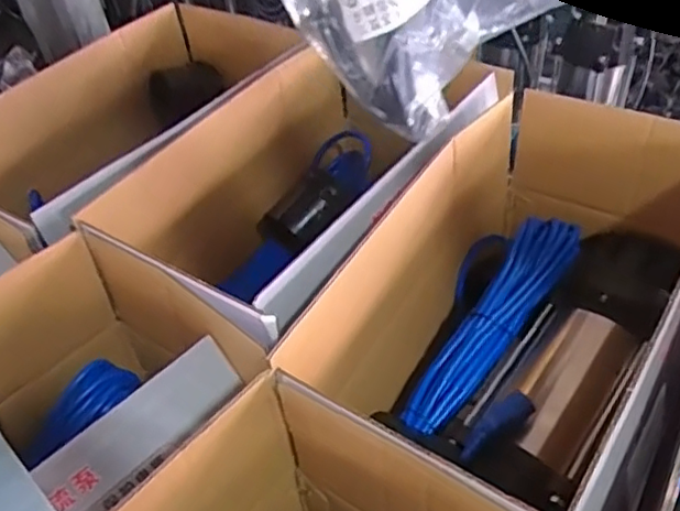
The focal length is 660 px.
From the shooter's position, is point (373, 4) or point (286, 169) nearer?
point (373, 4)

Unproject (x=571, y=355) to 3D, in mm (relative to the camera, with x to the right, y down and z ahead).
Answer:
(215, 92, 615)

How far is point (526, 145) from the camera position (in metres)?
0.69

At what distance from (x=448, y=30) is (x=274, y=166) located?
19.85 inches

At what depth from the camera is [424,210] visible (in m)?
0.59

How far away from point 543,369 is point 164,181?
1.292ft

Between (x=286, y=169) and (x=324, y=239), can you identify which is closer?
(x=324, y=239)

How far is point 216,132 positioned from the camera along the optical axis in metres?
0.67

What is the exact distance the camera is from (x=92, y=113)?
2.734 feet

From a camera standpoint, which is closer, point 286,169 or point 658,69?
point 286,169

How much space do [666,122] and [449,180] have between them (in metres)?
0.20

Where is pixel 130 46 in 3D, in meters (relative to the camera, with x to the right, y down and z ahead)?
(-0.263, -0.261, 0.831)

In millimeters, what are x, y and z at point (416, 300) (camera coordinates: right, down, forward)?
(74, 43, 643)

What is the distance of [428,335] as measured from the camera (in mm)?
692

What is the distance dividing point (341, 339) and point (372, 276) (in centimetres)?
5.7

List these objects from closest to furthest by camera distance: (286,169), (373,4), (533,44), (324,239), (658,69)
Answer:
(373,4) → (324,239) → (286,169) → (533,44) → (658,69)

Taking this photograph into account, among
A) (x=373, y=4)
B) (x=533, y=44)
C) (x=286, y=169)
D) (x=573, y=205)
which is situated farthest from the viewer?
(x=533, y=44)

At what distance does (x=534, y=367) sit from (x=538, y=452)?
0.264 ft

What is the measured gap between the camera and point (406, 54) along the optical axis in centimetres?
26.8

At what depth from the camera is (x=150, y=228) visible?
63.3 centimetres

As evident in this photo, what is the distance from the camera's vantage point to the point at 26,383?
577 millimetres

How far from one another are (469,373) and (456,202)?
16.5cm

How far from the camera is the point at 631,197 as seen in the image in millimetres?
637
